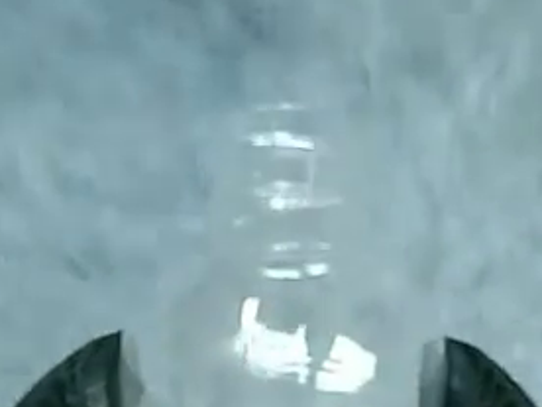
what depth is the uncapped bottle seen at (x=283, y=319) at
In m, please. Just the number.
0.176
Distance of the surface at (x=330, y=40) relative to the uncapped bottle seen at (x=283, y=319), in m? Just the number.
0.056
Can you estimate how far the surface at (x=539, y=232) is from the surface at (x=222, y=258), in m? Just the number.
0.064
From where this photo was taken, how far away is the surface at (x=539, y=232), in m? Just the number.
0.179
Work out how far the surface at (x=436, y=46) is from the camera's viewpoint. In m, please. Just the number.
0.165
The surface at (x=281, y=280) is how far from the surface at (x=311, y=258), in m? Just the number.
0.007
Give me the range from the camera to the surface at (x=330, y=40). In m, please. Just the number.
0.164
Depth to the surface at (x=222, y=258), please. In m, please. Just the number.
0.178
